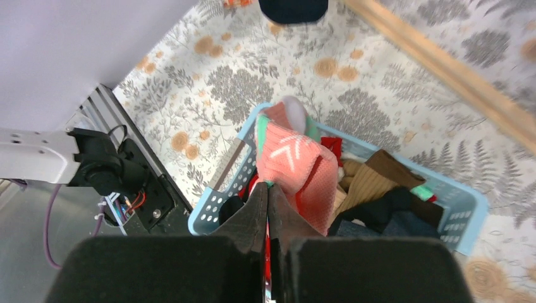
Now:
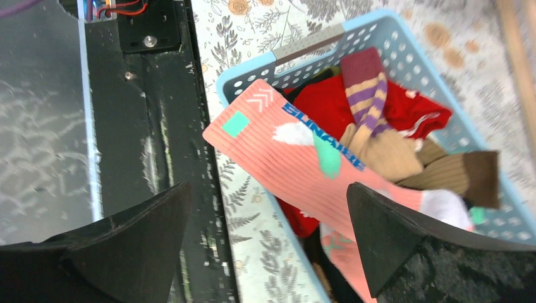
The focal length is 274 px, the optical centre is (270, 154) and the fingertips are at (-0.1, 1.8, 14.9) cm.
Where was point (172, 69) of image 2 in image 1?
[178, 220]
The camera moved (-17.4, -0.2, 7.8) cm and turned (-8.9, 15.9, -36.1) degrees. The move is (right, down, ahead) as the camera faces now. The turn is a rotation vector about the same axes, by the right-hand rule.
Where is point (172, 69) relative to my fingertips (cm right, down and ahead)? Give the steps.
Same point in image 1: (178, 220)
Lens distortion: small
Without the rotation = (178, 220) rotated by (8.9, -15.9, 36.1) degrees = (76, 84)
Disparity in x = 76 - 172 = -96 px
Pixels from centre = 76 - 270 = -194 px
Depth = (focal length * move right - pixels from centre * move ahead) / disparity = (274 * (-17.4) - (-194) * 7.8) / (-96) = (-4767.6 - (-1513.2)) / (-96) = -3254.4 / (-96) = 33.9 cm
Right of the camera = (x - centre x) * depth / focal length = (172 - 270) * 33.9 / 274 = -12.1 cm
Down from the camera = (y - centre y) * depth / focal length = (69 - 154) * 33.9 / 274 = -10.5 cm
From the fingertips = (right, down, depth) - fingertips = (-12.1, -10.5, 33.9) - (-0.1, 1.8, 14.9) = (-12.0, -12.3, 19.0) cm
Is that point where the fingertips would close? no
